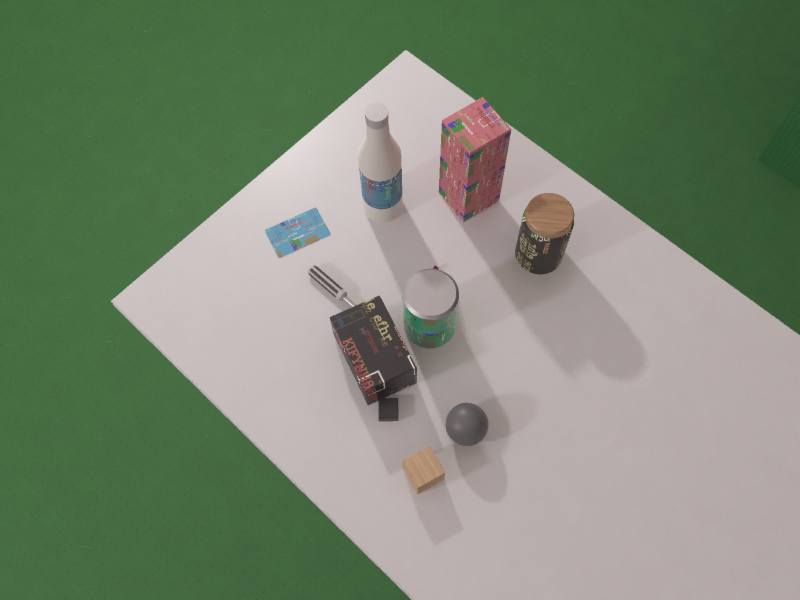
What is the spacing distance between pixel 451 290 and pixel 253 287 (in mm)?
309

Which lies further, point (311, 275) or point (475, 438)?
point (311, 275)

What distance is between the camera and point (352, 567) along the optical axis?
1739mm

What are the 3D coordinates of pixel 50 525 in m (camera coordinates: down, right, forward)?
(0.478, -0.741, 1.786)

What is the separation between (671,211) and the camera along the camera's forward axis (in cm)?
207.6

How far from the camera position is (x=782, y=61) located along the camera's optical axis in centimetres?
226.2

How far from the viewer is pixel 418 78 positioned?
1.381 metres

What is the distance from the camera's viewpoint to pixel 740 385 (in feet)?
3.783

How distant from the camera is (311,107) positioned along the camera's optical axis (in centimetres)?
222.7

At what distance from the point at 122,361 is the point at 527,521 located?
1.181 m

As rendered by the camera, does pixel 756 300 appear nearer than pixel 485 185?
No

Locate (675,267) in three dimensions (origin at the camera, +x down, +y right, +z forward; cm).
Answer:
(-4.7, 40.2, 123.0)

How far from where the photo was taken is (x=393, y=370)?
110.4cm

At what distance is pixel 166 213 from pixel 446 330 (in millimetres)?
1187

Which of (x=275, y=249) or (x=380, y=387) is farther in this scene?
(x=275, y=249)

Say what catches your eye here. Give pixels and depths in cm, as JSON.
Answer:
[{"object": "card", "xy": [297, 232], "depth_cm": 126.4}, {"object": "screwdriver", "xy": [329, 284], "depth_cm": 120.9}]

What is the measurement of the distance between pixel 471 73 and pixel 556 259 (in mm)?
1208

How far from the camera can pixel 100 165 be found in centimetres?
216.3
